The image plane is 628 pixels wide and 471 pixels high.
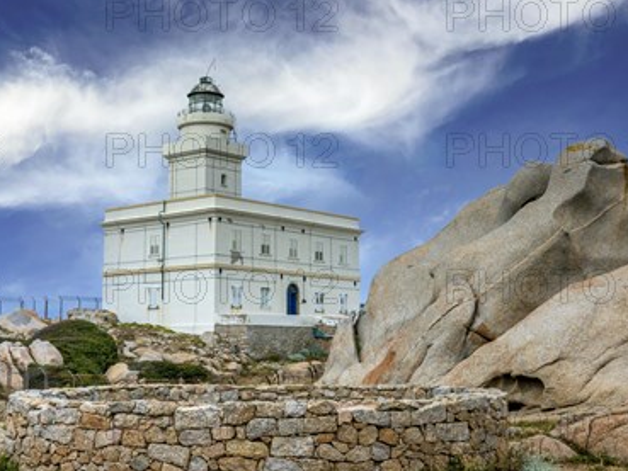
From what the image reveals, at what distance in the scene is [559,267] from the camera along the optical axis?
83.4 ft

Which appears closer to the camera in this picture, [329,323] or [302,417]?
[302,417]

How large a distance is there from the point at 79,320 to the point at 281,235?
19280 millimetres

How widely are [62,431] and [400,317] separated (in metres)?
15.8

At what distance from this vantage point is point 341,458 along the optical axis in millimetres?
12631

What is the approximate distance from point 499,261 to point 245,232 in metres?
37.5

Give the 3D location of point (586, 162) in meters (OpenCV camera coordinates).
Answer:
(7.74, -2.09, 26.98)

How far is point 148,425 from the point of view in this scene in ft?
42.4

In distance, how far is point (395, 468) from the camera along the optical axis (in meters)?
12.8

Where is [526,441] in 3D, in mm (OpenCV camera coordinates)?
(3864, 3745, 17357)

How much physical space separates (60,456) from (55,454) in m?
0.11

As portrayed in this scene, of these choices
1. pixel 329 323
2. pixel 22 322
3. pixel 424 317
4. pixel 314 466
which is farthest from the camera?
pixel 329 323

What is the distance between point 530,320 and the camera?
74.0ft

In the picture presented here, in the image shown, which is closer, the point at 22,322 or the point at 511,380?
the point at 511,380

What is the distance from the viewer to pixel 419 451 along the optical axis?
13063 mm

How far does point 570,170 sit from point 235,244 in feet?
120

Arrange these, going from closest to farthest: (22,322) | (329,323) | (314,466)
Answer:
(314,466) → (22,322) → (329,323)

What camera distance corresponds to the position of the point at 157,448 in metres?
12.8

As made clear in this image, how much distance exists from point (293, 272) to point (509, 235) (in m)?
39.2

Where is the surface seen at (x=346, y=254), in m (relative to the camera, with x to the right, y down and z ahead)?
(2.38, 1.38, 69.69)

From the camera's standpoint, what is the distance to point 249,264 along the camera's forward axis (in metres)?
61.8

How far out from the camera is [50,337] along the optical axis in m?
44.1
